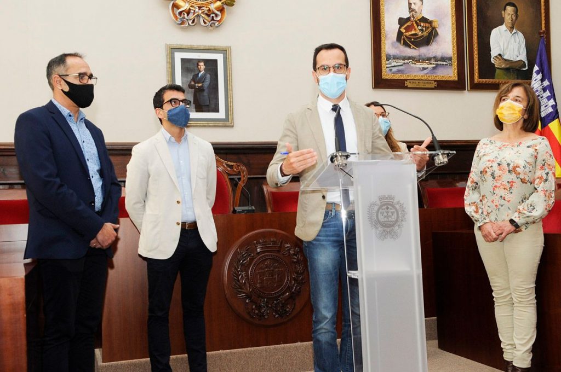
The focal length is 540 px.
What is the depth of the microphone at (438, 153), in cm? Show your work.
Edges: (385, 103), (446, 164)
Real size across the view ~ 29.3 cm
Size in pixels = sqrt((446 - 385)**2 + (164 - 103)**2) = 86 px
Distance = focal length * real size / size in pixels = 540 * 29.3 / 86 = 184.0 cm
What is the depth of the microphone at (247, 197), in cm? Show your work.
Edges: (244, 177), (244, 213)
Real size across the view ~ 22.8 cm
Size in pixels = 213 - 177 = 36 px
Distance = focal length * real size / size in pixels = 540 * 22.8 / 36 = 342.0 cm
